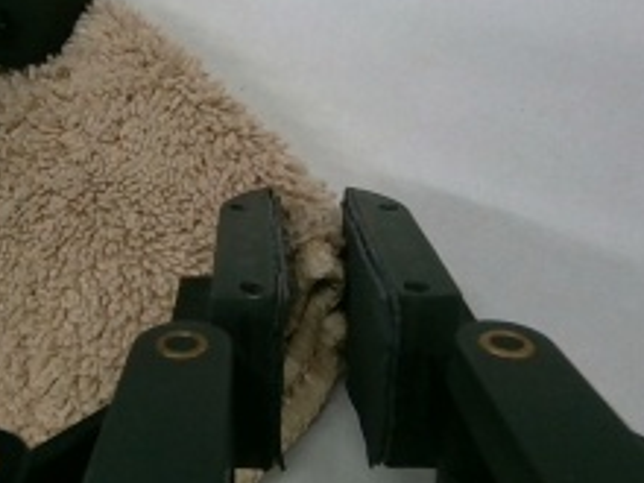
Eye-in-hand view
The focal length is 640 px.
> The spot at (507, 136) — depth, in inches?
4.7
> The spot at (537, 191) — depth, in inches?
4.5
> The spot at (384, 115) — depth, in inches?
5.0
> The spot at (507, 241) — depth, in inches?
4.4
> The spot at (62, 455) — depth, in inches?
2.3
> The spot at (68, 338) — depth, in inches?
3.8
